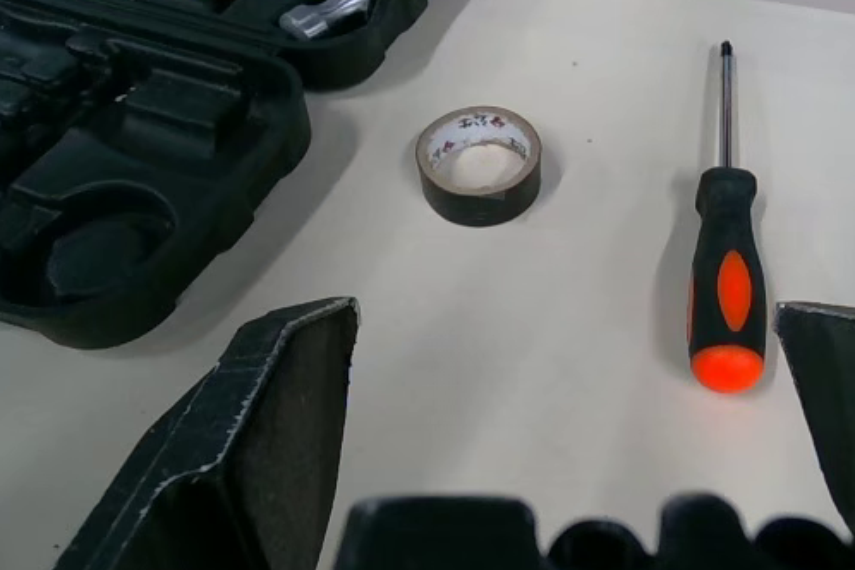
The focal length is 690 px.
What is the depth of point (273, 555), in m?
0.065
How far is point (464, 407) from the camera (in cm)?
22.1
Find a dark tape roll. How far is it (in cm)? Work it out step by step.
Location: (469, 127)
Edge pixels: (418, 166), (539, 166)
Size in the image = 539 - 418 = 121 px
Real size: about 4.6 cm
Depth = focal length * real size / size in the image = 690 * 4.6 / 121 = 26.2 cm
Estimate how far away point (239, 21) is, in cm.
29.9
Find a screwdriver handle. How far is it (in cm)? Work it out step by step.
Location: (728, 311)
Edge pixels: (691, 279), (763, 279)
Size in the image = 763 - 691 = 72 px
Real size: about 2.2 cm
Depth = focal length * real size / size in the image = 690 * 2.2 / 72 = 21.1 cm
